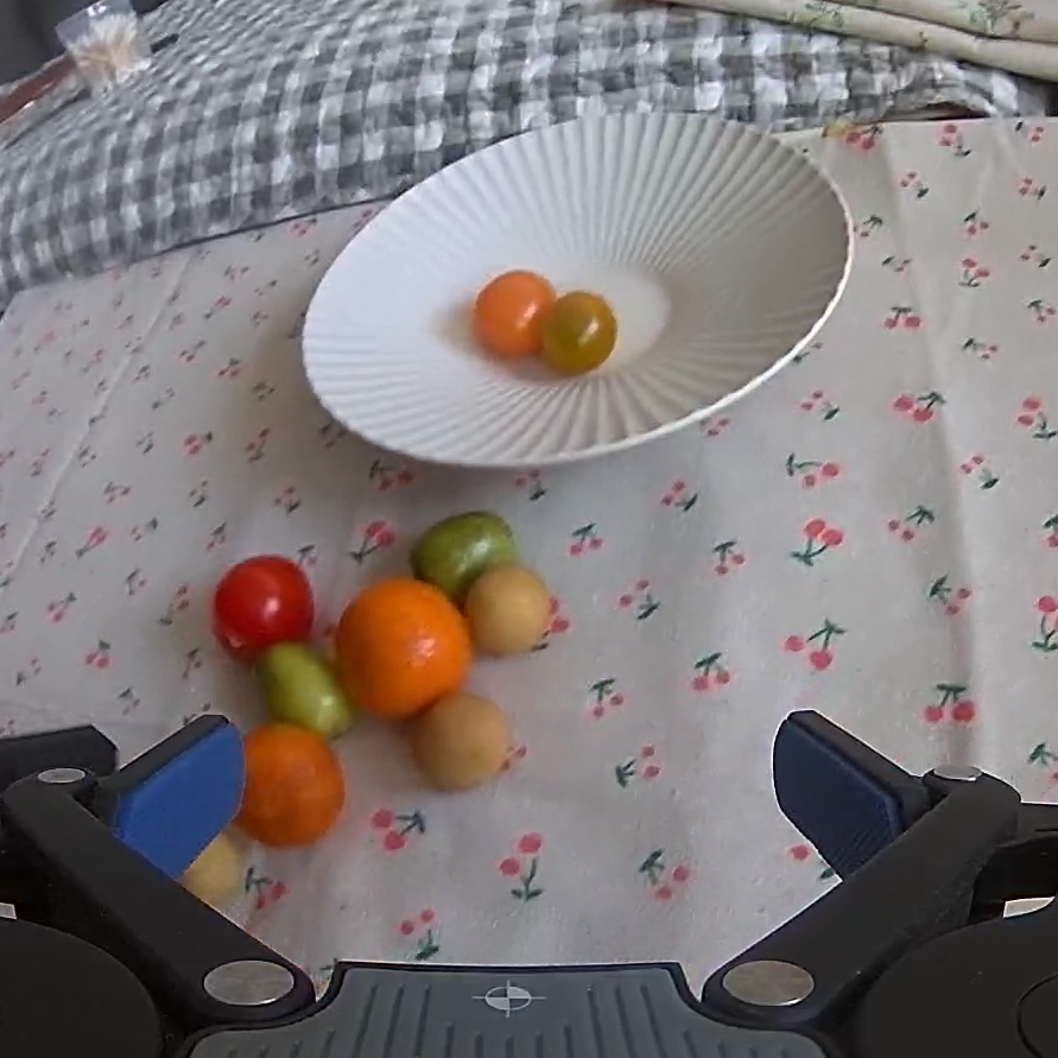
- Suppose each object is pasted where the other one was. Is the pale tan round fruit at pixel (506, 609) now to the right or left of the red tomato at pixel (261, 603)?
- left
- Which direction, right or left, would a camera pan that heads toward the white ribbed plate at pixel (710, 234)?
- right
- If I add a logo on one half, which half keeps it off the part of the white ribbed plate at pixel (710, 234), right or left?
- left
